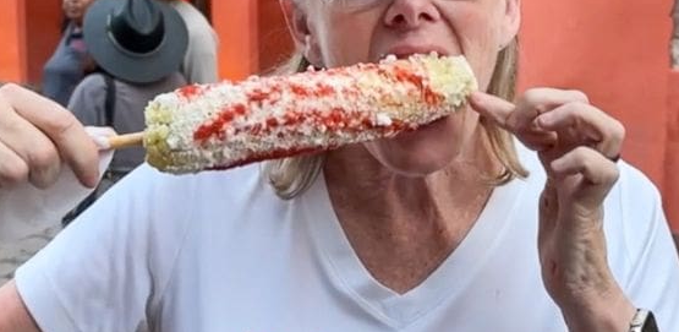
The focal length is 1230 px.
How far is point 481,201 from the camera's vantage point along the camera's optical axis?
6.27 ft

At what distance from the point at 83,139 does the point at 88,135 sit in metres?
0.02

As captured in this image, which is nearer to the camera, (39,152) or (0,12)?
(39,152)

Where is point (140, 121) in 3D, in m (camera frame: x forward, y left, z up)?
(4.56, 0.74, 0.16)

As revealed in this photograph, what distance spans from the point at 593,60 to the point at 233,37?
4.49 metres

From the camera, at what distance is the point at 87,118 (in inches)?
179

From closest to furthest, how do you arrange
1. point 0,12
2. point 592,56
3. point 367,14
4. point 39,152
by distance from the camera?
point 39,152 → point 367,14 → point 592,56 → point 0,12

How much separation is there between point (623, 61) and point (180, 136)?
647cm

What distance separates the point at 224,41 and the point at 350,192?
982 centimetres

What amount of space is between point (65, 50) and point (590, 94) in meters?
4.05

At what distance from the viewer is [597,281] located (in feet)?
5.67

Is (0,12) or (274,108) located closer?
(274,108)

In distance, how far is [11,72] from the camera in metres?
13.4

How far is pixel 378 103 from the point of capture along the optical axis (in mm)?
1712

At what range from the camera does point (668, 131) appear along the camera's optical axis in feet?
25.0

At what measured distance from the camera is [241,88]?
5.74 feet

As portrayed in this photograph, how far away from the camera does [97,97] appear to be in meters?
4.53

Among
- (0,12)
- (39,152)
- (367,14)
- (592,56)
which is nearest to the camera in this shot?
(39,152)

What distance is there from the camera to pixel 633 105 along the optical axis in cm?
777

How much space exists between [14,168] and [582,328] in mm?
797

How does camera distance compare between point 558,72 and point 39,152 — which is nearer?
point 39,152

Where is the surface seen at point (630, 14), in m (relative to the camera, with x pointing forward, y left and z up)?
(7.69, -1.83, 0.95)

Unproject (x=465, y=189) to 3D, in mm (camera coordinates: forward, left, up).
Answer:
(1929, -197, -36)
